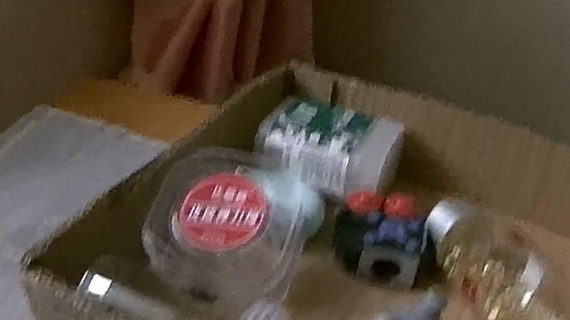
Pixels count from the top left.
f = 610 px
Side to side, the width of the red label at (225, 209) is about 4.5 centimeters.
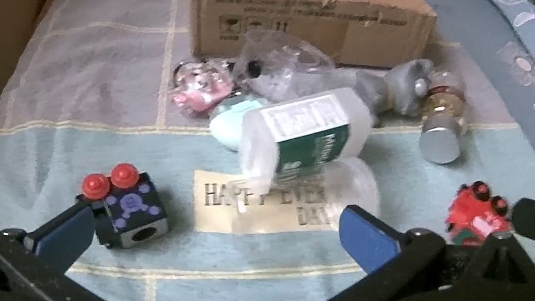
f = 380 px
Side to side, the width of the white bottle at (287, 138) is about 4.9 centimeters.
